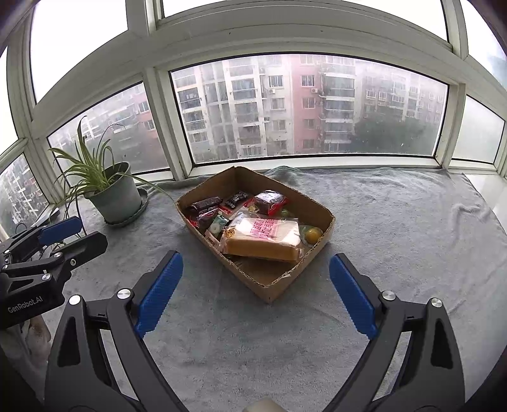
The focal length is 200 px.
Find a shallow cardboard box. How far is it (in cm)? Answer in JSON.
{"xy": [279, 285], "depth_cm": 23.2}
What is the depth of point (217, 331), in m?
0.227
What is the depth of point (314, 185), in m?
0.456
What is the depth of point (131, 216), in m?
0.427
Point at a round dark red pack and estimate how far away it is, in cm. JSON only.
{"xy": [269, 200], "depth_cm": 35.1}
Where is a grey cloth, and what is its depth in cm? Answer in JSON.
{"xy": [412, 228], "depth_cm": 31.0}
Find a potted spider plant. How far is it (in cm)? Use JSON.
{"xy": [114, 196], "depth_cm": 37.0}
